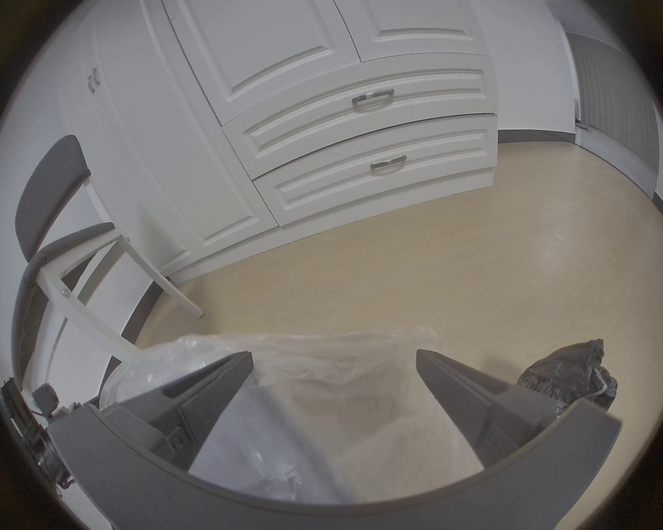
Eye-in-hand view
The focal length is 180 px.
The point at 256,115 is it farther from camera than the point at 250,251? Write 1 for yes and 0 for no. 0
What's the 3D distance the point at 441,283 to the point at 493,256 (cm)? Digits only. 15.5
How much is the distance from the point at 447,276 to the point at 256,115 (cm)? Digits only. 60.3
At what distance from the camera does the point at 493,256 appear (cm)? Digits only. 32.1
Compare the depth of the point at 284,168 and the point at 441,283. Which is farther? point at 284,168
Which one is closer to the lens, the point at 282,134 or the point at 447,276, in this image? point at 447,276
If you stretched a string from the point at 250,251 straight to the point at 284,168, how long would it be (cm)? Digits only. 37.1
